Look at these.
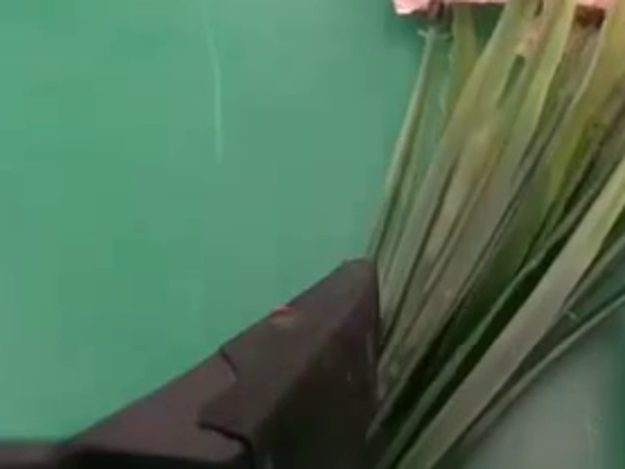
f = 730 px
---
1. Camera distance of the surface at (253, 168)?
14.7 centimeters
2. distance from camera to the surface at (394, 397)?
11.4 centimeters
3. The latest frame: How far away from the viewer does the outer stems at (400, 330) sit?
11.8 centimeters
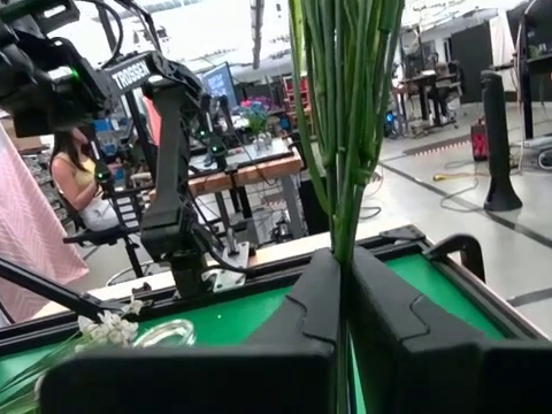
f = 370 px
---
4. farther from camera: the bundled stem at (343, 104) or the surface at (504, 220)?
the surface at (504, 220)
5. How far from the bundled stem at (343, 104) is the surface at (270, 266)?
56.1 centimeters
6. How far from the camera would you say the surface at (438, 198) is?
326.0 centimeters
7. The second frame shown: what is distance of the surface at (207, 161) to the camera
217.4 centimeters
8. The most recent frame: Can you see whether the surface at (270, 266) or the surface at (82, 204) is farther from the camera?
the surface at (82, 204)
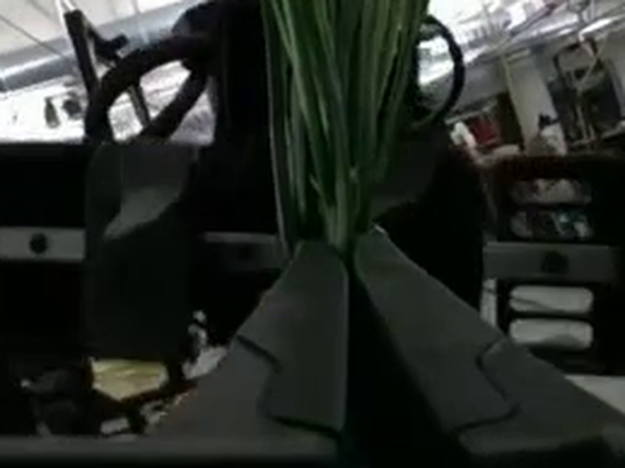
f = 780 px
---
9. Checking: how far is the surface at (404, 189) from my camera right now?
18.2 centimeters
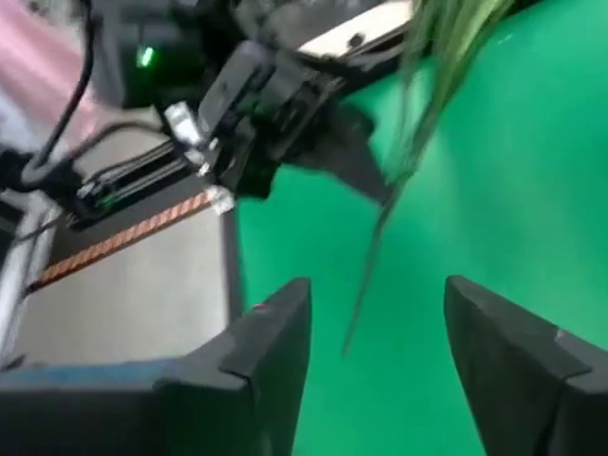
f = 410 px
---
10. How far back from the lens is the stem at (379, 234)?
43.5 centimeters
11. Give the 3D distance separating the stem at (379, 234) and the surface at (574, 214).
18.8 centimeters
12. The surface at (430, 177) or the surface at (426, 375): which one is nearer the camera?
the surface at (426, 375)
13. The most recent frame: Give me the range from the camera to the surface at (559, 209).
36.2 centimeters
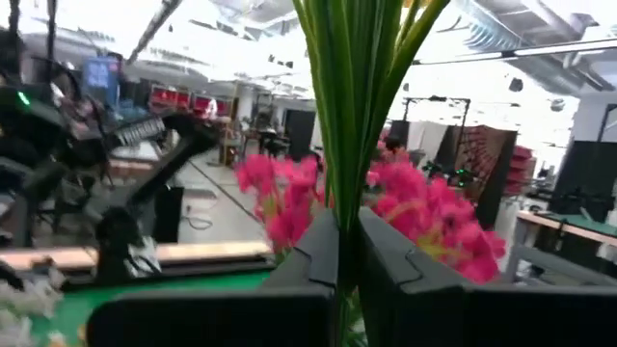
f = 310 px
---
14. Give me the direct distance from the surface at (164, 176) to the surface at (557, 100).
520.0 centimeters
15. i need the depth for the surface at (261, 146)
490.1 centimeters
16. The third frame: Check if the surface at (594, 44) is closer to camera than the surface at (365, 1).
no
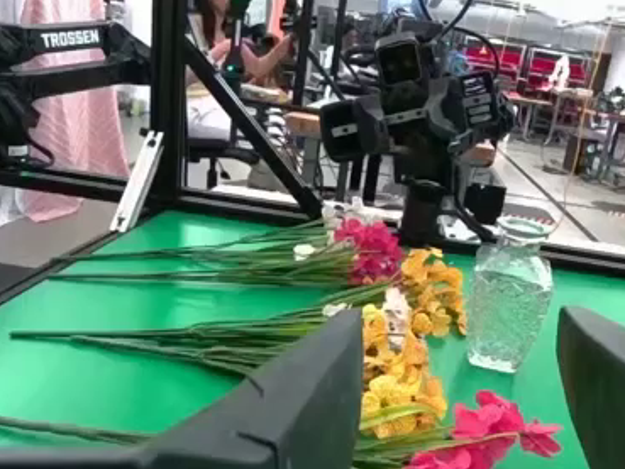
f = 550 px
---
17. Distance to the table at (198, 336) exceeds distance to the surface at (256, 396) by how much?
39.4 centimeters
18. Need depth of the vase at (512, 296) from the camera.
43.5 centimeters
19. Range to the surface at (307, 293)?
58.0 centimeters
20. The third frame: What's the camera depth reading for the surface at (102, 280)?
19.3 centimeters
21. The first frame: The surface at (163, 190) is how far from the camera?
14.8 centimeters
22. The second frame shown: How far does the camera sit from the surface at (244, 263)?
67.1 centimeters
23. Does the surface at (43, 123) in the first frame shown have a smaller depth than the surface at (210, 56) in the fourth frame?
yes
